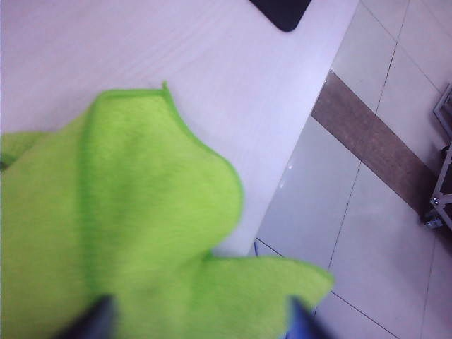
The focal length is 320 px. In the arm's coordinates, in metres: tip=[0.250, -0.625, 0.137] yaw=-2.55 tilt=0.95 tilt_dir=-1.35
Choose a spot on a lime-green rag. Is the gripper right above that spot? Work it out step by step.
Lime-green rag: at (118, 203)
Going straight down, the gripper lands at: (141, 292)
Error right in the image ≈ -0.016 m
Error up in the image ≈ 0.044 m
Image right, in the arm's axes = (cos(yaw), sin(yaw)) = (cos(-2.55), sin(-2.55)) = (-0.830, -0.558)
Image up, in the arm's axes = (-sin(yaw), cos(yaw)) = (0.558, -0.830)
Move = error right * image right + error up * image up = -0.016 * (-0.830, -0.558) + 0.044 * (0.558, -0.830) = (0.038, -0.028) m
New position = tip + move = (0.250, -0.625) + (0.038, -0.028) = (0.288, -0.653) m
Length of the move = sqrt(0.038^2 + (-0.028)^2) = 0.047 m
Lined up (within 0.02 m)? 0.047 >= 0.02, so no
